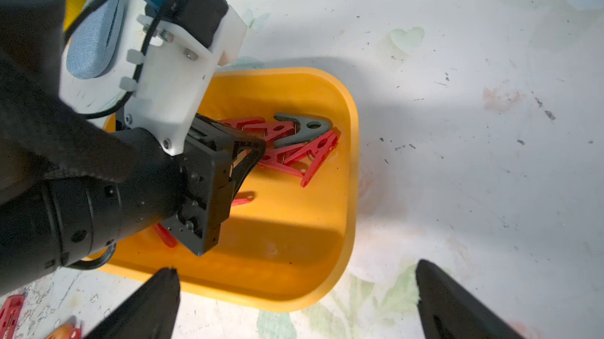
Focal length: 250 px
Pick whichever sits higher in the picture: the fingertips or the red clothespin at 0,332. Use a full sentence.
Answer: In the picture, the fingertips appear higher than the red clothespin at 0,332.
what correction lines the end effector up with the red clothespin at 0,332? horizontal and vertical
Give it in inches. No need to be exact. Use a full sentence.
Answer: To line the gripper up with the red clothespin at 0,332, it should move 12 inches to the left and 8 inches down.
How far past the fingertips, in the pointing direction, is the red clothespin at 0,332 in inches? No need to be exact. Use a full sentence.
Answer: In the pointing direction, the distance still to close between the jaws and the red clothespin at 0,332 is 3 inches.
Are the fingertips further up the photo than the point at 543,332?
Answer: Yes.
